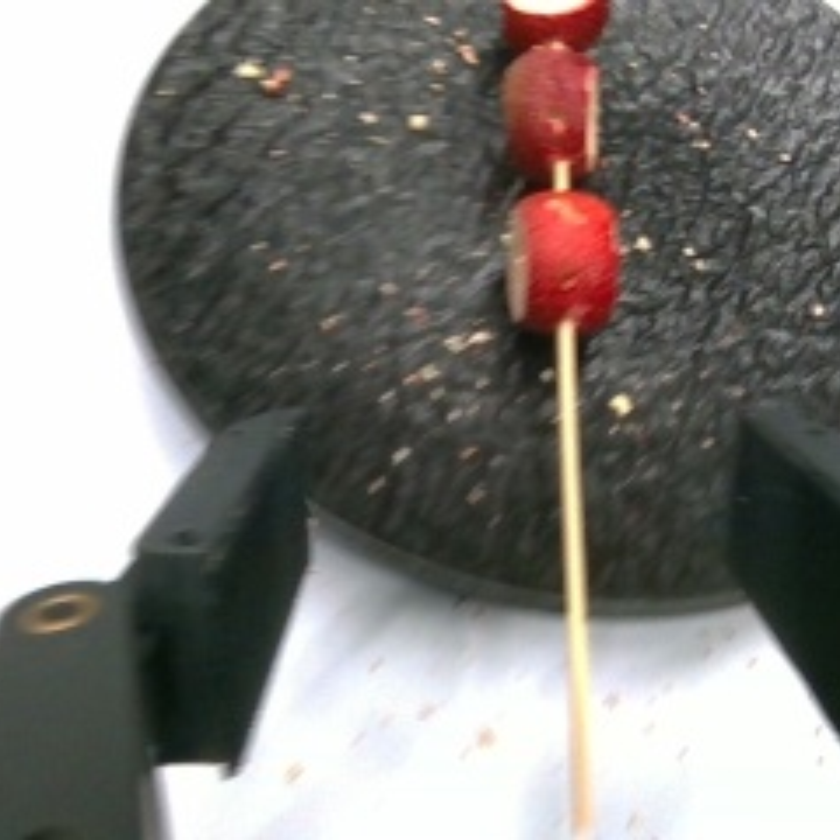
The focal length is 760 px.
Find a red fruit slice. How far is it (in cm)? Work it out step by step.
Location: (565, 222)
Edge pixels: (563, 194), (563, 320)
Span in pixels = 320 − 194 = 126 px
Actual span ≈ 2.6 cm
Depth = focal length × actual span / span in pixels = 760 × 2.6 / 126 = 15.7 cm
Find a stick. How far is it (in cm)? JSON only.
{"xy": [575, 530], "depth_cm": 14.2}
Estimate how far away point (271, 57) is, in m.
0.194
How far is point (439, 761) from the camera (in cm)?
14.3
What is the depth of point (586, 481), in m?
0.156
